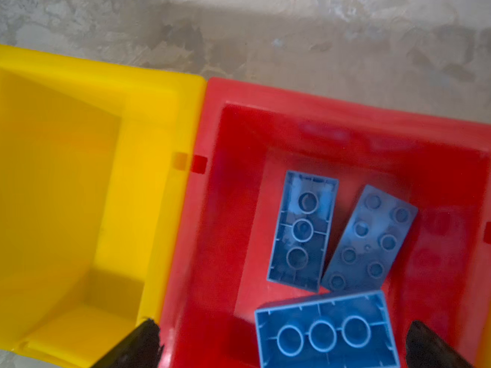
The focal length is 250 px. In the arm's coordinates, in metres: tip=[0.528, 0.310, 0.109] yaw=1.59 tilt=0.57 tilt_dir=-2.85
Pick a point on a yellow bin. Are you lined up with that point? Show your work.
Yellow bin: at (81, 143)
Spot straight below the gripper: (289, 315)
Gap right in the image ≈ -0.144 m
Gap up in the image ≈ 0.093 m
Image right, in the arm's axes = (cos(yaw), sin(yaw)) = (cos(1.59), sin(1.59)) = (-0.019, 1.000)
Image up, in the arm's axes = (-sin(yaw), cos(yaw)) = (-1.000, -0.019)
Move = gap right × image right + gap up × image up = -0.144 × (-0.019, 1.000) + 0.093 × (-1.000, -0.019) = (-0.090, -0.146) m
New position = tip + move = (0.528, 0.310) + (-0.090, -0.146) = (0.438, 0.164) m
Length of the move = √((-0.090)² + (-0.146)²) = 0.172 m
Lined up (within 0.02 m)? 0.172 ≥ 0.02, so no
